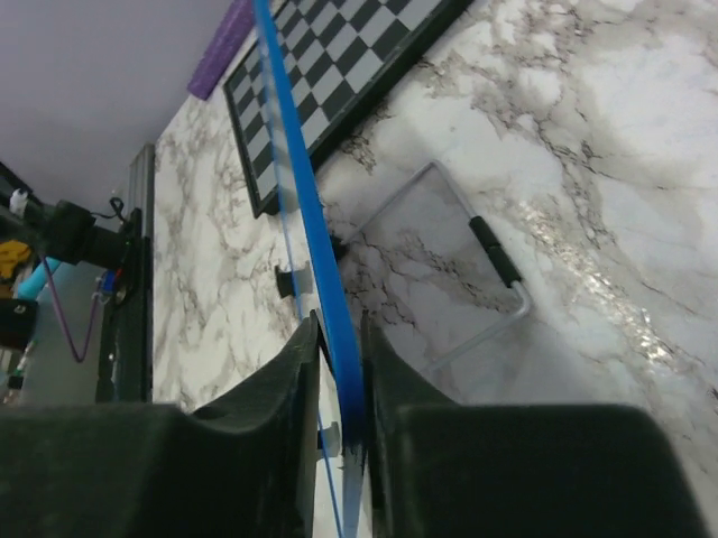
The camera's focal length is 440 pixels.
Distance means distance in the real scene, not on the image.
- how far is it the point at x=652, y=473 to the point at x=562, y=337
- That's roughly 22.3 centimetres.
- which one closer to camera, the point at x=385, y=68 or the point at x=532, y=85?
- the point at x=532, y=85
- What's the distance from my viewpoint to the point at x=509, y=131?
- It's roughly 30.2 centimetres from the lens.
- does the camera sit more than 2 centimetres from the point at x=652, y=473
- yes
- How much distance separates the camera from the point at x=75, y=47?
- Its depth is about 74.5 centimetres.
